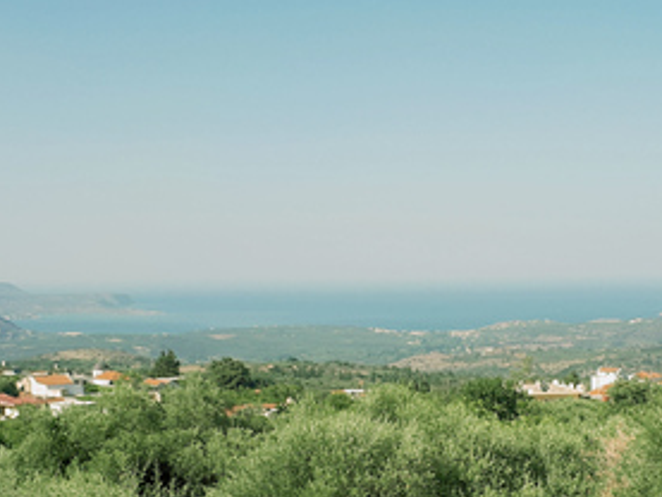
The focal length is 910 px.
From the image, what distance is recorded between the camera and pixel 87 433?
25.2m

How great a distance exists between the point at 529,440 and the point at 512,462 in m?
0.91

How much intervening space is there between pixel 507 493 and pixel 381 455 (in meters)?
2.33

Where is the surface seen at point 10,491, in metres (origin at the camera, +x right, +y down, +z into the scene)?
(-4.50, 3.47, 13.33)

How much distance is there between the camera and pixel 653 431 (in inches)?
506

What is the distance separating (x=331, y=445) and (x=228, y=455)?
21.3 feet

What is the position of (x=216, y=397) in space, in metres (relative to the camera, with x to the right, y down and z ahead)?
(-3.52, 4.76, 29.04)

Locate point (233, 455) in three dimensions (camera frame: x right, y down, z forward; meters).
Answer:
(-2.26, 4.94, 21.80)

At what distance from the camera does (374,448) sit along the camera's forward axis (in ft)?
52.0

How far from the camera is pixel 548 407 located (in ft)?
128

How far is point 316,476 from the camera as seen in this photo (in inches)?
607

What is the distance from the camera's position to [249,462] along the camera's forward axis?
1628 centimetres

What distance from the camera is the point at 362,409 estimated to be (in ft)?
64.9

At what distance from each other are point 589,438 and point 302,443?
596 centimetres

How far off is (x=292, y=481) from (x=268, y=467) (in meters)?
0.51

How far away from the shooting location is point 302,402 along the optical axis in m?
20.2

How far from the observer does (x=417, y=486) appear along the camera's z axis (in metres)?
15.2
